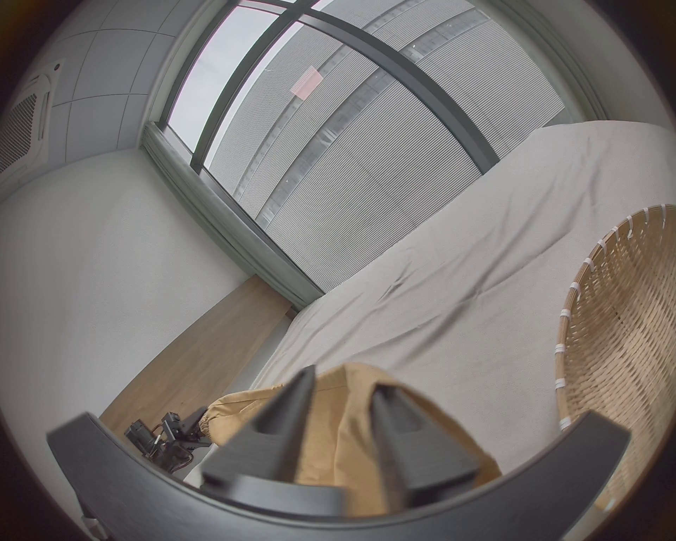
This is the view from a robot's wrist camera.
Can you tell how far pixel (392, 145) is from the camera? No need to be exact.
~88 cm.
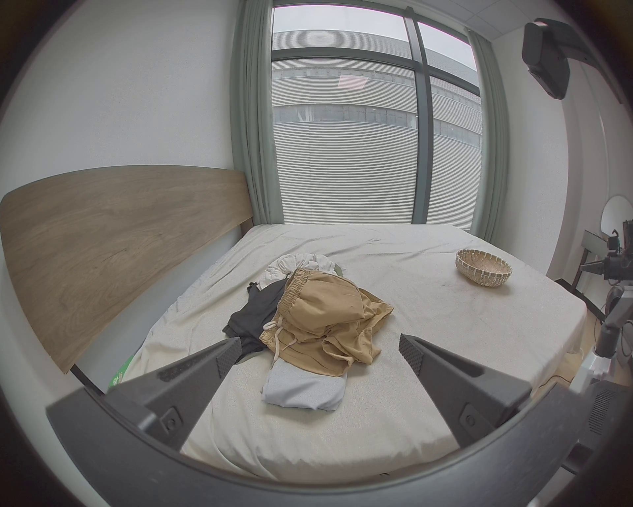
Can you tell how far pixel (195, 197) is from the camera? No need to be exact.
~69 cm.
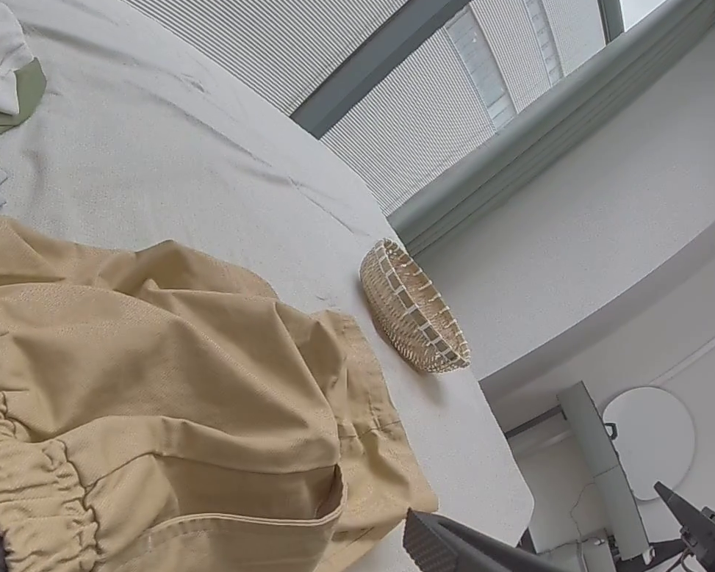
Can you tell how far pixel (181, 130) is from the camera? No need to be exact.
~48 cm.
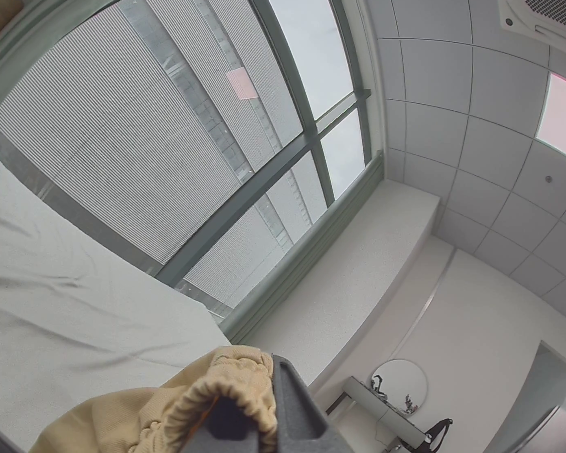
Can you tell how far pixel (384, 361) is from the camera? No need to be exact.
~199 cm.
